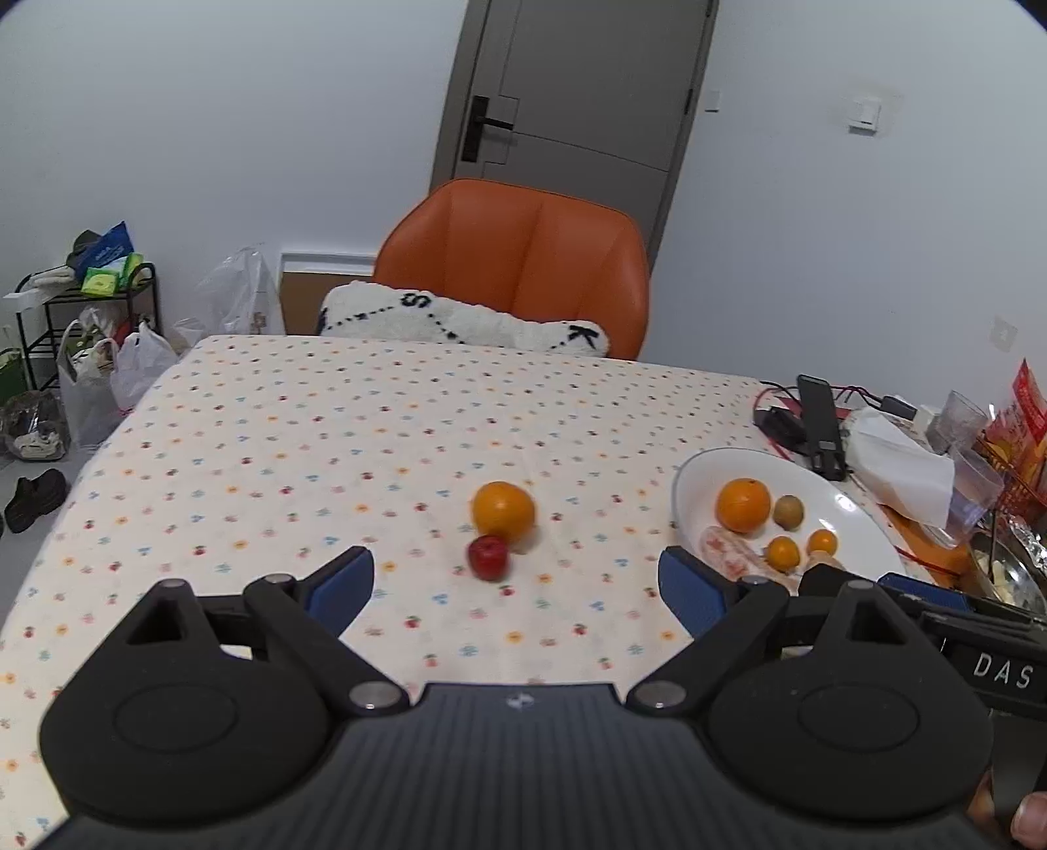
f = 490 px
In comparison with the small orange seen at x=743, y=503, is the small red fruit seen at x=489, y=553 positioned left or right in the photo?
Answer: Left.
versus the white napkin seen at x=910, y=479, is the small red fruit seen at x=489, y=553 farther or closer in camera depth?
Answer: Closer.
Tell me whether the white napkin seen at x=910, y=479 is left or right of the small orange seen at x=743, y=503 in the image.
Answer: Right.
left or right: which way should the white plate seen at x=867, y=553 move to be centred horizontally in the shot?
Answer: Left.
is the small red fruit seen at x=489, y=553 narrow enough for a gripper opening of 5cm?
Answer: Yes.
